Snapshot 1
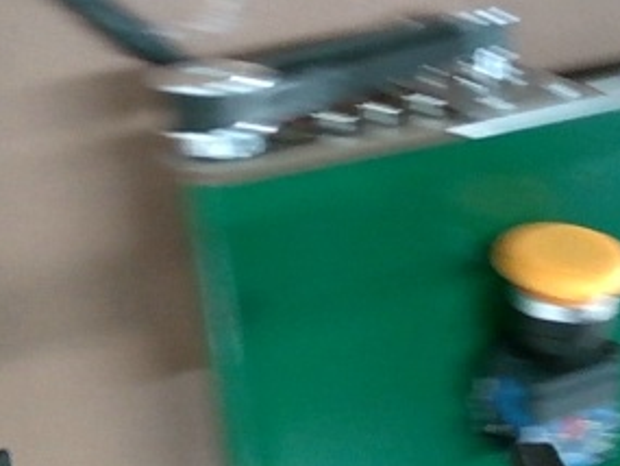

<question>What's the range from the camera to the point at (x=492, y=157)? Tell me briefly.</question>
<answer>25.4cm or so.</answer>
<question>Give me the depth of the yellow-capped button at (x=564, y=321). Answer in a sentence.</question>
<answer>It's roughly 27.0cm from the lens.</answer>
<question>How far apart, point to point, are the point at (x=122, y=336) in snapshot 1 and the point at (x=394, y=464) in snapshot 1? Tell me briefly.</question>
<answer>Straight line: 10.5cm.</answer>
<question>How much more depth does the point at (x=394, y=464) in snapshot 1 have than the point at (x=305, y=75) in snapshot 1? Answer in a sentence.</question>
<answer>The point at (x=394, y=464) in snapshot 1 sits 5.3cm further back.</answer>
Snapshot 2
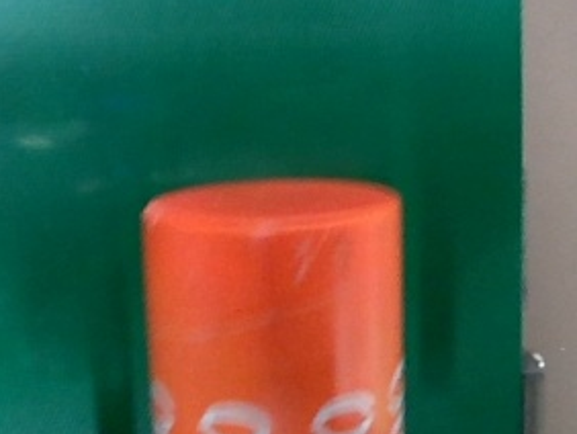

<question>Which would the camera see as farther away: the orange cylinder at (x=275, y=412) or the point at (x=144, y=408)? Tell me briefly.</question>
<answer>Looks like the point at (x=144, y=408).</answer>
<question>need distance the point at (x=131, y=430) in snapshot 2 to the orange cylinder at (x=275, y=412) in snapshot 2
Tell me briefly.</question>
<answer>About 5.7cm.</answer>
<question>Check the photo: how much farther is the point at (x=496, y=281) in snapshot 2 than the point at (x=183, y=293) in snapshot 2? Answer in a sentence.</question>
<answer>The point at (x=496, y=281) in snapshot 2 is 4.5cm farther back.</answer>
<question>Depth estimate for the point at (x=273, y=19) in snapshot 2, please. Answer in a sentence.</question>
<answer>The depth is 15.4cm.</answer>
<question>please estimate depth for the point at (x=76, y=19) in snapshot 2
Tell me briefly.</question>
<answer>Estimated at 15.0cm.</answer>
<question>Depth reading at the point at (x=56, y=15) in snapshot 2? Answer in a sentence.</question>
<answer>It's roughly 14.9cm from the lens.</answer>
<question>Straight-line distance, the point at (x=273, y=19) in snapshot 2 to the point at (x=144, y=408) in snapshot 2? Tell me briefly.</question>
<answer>Best guess: 8.4cm.</answer>
